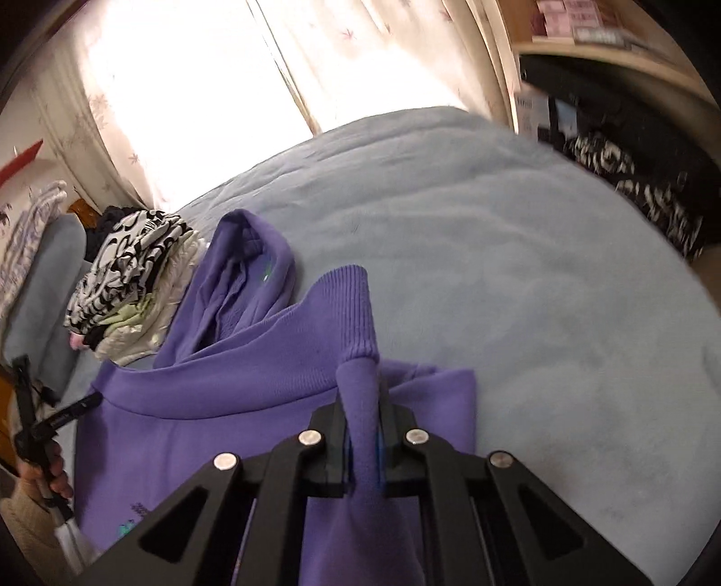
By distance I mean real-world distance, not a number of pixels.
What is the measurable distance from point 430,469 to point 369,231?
0.36m

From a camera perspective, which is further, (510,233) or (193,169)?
(193,169)

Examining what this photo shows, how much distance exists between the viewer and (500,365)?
20.2cm

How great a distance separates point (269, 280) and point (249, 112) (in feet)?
3.43

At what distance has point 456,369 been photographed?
21.5 cm

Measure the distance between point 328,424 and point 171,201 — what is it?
1572 millimetres

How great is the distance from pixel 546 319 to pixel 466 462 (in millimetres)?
202

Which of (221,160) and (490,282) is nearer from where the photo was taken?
(490,282)

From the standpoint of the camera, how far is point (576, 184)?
0.31 metres

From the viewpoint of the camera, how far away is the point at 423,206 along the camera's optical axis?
1.260 ft

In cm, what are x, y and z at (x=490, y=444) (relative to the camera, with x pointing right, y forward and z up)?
(9.2, 16.5, -9.6)

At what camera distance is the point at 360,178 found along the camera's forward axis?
0.51 m

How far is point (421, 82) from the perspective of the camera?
0.79 meters

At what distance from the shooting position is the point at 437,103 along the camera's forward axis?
854 millimetres

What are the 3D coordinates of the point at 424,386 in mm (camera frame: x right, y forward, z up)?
(46, 193, -56)

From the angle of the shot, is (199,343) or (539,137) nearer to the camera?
(199,343)

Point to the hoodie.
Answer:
(216,406)

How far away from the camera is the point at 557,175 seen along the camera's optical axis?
1.104 feet
